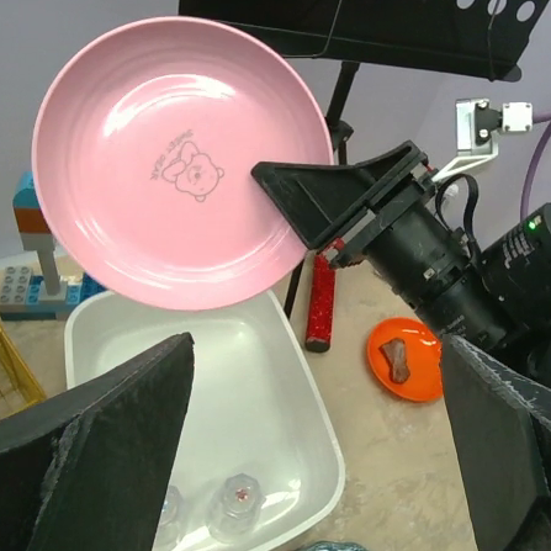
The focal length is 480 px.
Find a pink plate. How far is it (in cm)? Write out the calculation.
Pixel: (157, 121)
Edge pixels: (135, 298), (220, 24)
Size in the image = sqrt((220 - 135)^2 + (298 - 24)^2) = 287 px
Actual size: about 19.5 cm
Depth = focal length * actual size / size in the image = 480 * 19.5 / 287 = 32.6 cm
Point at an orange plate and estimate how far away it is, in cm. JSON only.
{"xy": [423, 386], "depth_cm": 75.9}
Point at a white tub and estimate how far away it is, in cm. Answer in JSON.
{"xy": [258, 423], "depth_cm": 64.8}
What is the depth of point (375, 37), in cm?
49.0
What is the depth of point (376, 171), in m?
0.33
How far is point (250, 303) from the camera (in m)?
0.72
